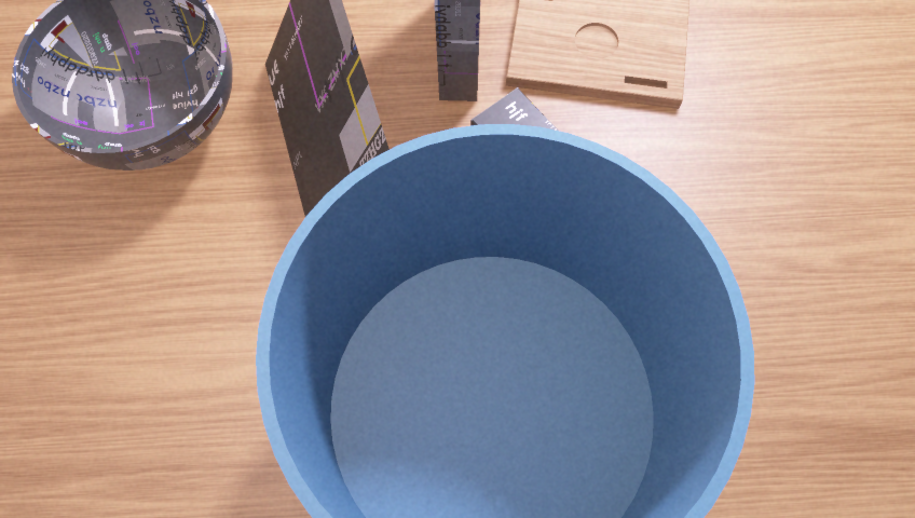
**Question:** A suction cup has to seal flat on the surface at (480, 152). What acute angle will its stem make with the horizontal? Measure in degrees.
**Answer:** 0

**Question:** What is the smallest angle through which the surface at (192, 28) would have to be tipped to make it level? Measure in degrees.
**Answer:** 65

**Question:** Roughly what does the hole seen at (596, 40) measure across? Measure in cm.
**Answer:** 2.7

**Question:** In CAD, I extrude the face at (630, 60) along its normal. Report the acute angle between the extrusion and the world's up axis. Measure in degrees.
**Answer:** 0

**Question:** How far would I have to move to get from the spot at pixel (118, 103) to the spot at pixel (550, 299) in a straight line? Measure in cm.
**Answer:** 28.7

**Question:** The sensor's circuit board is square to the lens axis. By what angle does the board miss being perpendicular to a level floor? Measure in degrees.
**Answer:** 69

